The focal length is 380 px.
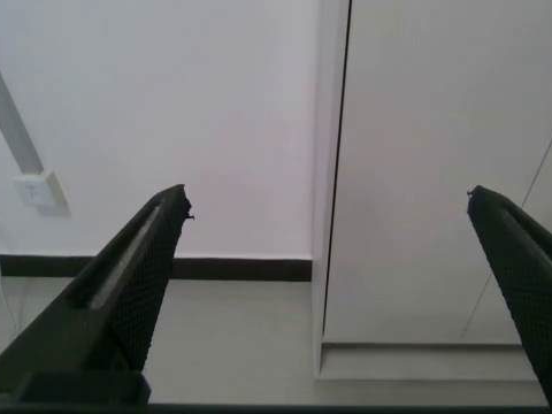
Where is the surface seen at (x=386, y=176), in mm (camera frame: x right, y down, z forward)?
(111, -30, 369)

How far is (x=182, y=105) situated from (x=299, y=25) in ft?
0.683

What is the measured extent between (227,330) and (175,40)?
487mm

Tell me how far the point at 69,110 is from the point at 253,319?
0.463 metres

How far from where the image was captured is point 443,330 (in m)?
0.529

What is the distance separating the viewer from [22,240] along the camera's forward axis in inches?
29.12

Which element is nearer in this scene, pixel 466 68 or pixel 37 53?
pixel 466 68

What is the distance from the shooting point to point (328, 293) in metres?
0.477

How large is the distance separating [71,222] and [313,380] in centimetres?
52.0

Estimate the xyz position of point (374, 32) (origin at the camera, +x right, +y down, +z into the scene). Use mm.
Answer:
(77, -137, 290)

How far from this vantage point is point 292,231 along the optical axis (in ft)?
2.310

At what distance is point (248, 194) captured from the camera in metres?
0.662

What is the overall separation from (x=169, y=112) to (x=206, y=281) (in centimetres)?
34.8

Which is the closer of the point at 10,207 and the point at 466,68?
the point at 466,68

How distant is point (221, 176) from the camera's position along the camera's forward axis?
2.108 feet

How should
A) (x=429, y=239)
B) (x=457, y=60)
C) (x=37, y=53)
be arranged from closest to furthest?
(x=457, y=60), (x=429, y=239), (x=37, y=53)

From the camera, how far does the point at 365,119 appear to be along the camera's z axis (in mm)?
333

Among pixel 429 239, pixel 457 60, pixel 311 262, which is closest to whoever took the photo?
pixel 457 60

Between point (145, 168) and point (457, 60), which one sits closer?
point (457, 60)

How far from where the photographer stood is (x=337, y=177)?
1.217 feet

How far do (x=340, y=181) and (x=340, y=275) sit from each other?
13.9 cm

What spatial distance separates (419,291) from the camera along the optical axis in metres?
0.474

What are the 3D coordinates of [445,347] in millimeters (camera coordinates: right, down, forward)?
(301, 251, 642)
